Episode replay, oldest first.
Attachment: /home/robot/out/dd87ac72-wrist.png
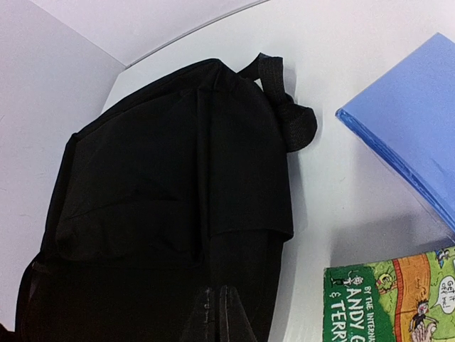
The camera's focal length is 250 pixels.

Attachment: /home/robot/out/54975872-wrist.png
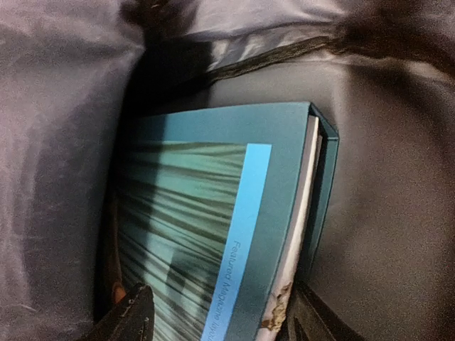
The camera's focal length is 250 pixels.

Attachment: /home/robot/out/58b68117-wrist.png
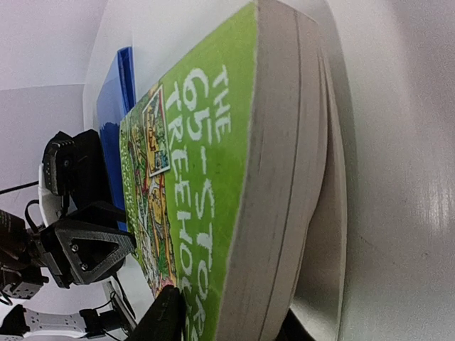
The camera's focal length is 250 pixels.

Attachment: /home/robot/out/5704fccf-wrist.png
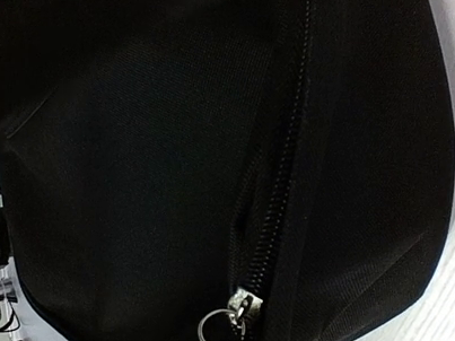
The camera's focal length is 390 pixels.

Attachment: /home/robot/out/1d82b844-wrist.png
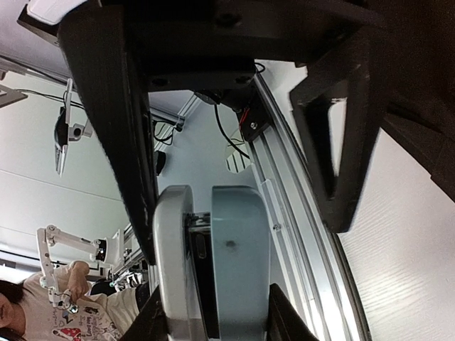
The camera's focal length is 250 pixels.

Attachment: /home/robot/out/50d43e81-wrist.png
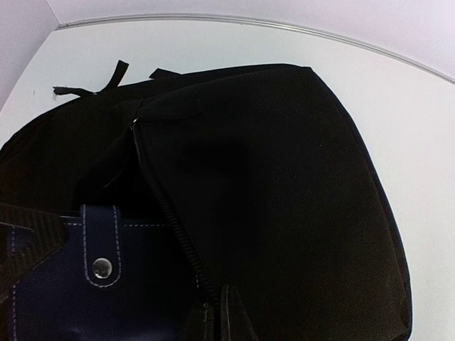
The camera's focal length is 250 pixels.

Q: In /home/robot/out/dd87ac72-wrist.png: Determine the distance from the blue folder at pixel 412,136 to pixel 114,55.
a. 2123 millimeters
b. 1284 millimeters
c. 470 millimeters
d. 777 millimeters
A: d.
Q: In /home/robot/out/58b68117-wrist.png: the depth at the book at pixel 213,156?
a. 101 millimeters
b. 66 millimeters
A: b.
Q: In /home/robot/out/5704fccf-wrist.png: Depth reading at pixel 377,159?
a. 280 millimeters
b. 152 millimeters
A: b.
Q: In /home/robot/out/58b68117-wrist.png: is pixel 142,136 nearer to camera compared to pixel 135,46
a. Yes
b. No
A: a.
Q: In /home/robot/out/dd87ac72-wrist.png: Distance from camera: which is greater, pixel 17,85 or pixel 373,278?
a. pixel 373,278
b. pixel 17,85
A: b.
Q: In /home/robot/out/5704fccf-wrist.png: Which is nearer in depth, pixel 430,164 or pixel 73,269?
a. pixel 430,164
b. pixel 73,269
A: a.
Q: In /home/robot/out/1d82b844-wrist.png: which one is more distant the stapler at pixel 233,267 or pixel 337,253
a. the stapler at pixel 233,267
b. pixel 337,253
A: b.
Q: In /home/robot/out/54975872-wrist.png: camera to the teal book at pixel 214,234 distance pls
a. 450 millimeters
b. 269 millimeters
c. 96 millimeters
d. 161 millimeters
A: c.
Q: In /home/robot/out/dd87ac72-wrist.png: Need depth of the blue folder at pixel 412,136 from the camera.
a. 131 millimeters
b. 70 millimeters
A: a.
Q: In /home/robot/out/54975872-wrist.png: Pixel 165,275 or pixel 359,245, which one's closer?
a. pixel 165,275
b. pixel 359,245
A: b.
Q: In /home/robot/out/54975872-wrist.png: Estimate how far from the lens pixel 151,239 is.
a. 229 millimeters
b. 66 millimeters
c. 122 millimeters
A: c.
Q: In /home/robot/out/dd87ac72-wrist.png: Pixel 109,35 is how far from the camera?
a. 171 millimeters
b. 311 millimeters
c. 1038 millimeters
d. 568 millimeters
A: d.
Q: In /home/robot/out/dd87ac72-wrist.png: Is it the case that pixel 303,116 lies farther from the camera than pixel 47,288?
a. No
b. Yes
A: a.
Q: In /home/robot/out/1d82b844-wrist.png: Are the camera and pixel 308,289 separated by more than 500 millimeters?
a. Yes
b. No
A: b.
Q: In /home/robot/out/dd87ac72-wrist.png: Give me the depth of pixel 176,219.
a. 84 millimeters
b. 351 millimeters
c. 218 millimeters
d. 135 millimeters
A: c.
